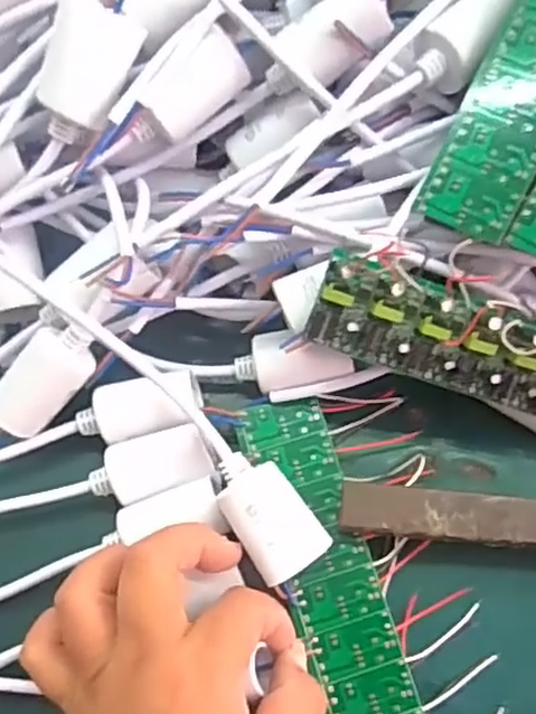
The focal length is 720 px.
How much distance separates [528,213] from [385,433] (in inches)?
4.68

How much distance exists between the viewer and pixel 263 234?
0.998 feet

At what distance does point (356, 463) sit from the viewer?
0.34 metres

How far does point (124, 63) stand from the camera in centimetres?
31.3

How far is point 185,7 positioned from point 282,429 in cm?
17.8

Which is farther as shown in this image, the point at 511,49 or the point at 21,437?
the point at 21,437

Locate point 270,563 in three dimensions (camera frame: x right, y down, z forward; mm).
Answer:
(1, 83, 281)

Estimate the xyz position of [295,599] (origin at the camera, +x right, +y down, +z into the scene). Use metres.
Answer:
(0.012, 0.103, 0.295)

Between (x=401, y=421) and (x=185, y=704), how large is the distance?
0.533ft

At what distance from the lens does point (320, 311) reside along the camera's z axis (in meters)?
0.29

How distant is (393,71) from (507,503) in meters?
0.18

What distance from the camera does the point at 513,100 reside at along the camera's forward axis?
0.28 meters

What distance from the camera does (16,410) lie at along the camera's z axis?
32.5 cm

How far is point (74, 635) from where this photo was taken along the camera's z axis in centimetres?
26.1

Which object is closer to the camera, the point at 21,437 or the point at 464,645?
the point at 464,645

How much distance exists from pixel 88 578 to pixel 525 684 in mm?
186

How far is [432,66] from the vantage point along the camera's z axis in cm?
30.2

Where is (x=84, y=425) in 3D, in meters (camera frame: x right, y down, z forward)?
(-0.080, 0.032, 0.326)

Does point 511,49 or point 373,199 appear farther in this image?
point 373,199

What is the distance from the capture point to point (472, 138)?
28.7 cm
